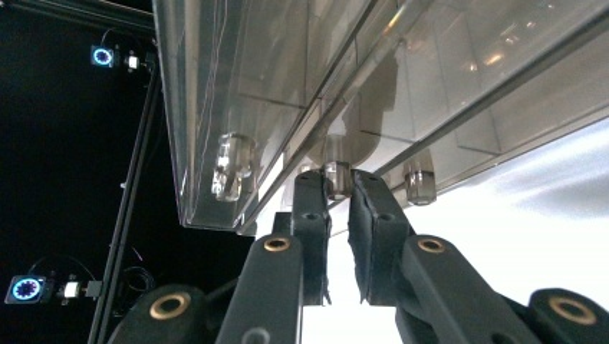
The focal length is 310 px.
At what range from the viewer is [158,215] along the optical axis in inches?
41.86

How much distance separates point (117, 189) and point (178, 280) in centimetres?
37.0

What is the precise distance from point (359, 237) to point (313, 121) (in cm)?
3.3

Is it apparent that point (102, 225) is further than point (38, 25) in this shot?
No

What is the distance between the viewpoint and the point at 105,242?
99.8 cm

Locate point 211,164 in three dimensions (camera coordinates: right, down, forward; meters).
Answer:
(-0.028, -0.003, 0.096)

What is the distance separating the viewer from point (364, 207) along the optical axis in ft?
0.264

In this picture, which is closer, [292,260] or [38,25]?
[292,260]

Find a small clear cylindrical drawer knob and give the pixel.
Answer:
(335, 177)

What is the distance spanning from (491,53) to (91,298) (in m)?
1.198

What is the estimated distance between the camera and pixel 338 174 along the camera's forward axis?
90 mm

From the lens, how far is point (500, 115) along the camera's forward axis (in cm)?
6.7

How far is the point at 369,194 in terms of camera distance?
83mm

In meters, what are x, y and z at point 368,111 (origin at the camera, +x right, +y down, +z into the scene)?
(0.014, -0.014, 0.068)

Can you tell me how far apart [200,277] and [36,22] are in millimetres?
1070

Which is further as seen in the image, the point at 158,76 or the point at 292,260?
the point at 158,76

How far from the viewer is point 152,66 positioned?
1.200 m

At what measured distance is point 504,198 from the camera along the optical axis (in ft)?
0.334
